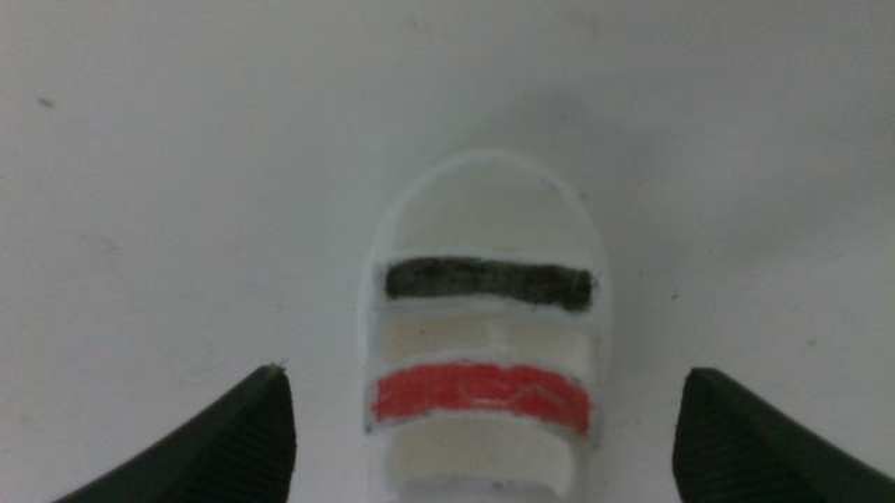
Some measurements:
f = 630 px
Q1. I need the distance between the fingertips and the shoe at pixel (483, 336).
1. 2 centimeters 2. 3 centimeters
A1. 1.

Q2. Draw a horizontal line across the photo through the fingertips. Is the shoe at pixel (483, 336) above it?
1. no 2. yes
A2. 2.

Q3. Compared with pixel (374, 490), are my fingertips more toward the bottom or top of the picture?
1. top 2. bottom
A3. 1.

